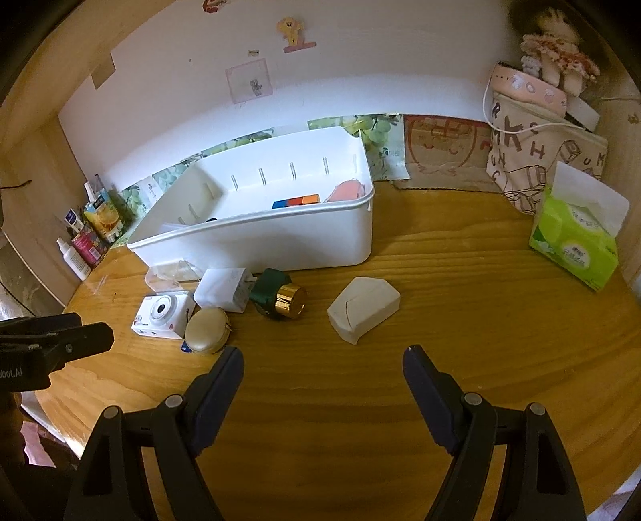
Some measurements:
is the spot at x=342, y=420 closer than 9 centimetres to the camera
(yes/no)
no
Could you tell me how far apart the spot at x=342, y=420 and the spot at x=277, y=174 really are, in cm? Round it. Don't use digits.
forty centimetres
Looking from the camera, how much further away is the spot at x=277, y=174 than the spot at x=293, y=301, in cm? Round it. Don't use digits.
twenty centimetres
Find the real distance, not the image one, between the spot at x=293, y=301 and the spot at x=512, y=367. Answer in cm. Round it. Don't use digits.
twenty centimetres
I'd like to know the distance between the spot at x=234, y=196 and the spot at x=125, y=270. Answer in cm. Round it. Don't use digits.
twenty-six centimetres
